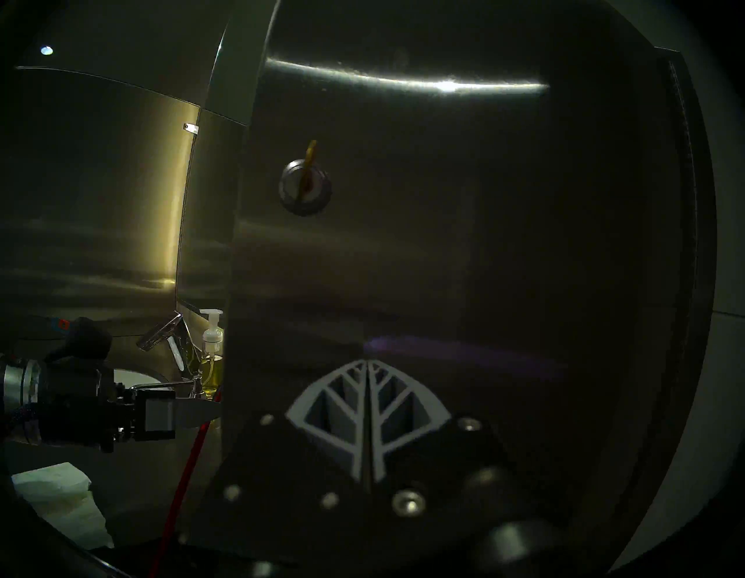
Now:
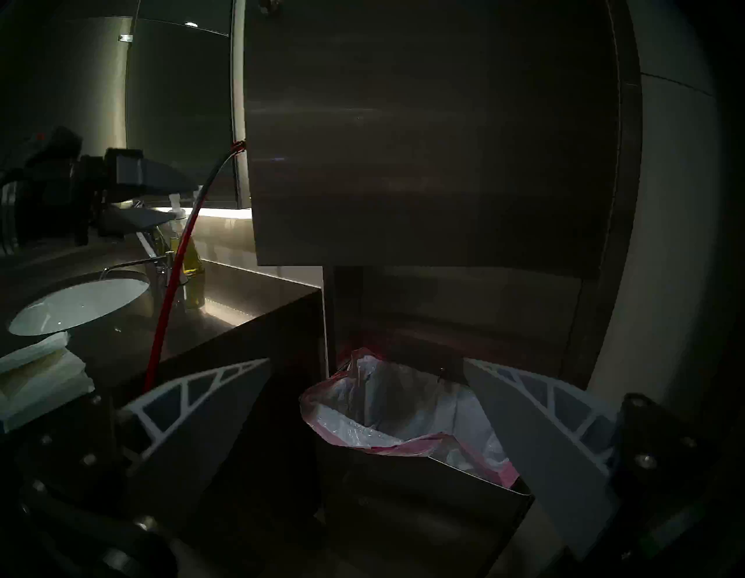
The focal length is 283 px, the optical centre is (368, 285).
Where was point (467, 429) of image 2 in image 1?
out of view
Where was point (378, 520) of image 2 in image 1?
out of view
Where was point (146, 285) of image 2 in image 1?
hidden
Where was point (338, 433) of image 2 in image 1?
out of view
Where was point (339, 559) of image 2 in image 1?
out of view
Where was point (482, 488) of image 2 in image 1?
out of view
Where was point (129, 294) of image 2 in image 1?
hidden
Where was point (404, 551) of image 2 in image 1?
out of view
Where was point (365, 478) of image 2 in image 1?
out of view
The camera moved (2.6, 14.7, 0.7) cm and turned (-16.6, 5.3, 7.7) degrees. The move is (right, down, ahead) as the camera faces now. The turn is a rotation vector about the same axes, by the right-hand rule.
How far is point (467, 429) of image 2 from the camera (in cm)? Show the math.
Match in image 1: out of view, so can't triangulate
Estimated depth ≈ 51.1 cm
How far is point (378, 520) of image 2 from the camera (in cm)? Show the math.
Match in image 1: out of view, so can't triangulate
Estimated depth ≈ 49.1 cm
